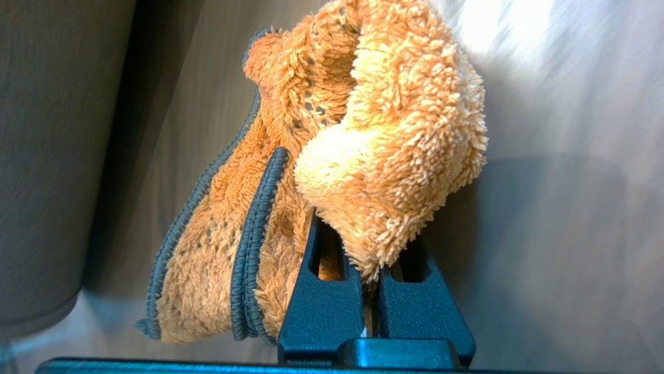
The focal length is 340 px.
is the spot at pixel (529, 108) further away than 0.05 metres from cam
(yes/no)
yes
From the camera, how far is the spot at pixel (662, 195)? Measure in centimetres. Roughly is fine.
Its depth is about 10 centimetres.
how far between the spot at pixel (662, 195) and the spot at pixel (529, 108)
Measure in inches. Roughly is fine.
Close to 2 inches.
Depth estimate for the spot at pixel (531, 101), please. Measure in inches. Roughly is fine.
The spot at pixel (531, 101) sits about 5 inches away.
